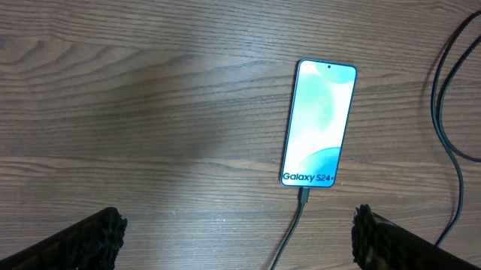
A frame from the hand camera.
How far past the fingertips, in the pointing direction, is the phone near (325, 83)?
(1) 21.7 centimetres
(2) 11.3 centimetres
1
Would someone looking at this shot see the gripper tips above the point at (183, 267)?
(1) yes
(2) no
1
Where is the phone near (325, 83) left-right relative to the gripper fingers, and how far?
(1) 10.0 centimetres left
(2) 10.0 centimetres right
2
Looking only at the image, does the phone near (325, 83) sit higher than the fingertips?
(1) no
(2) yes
2
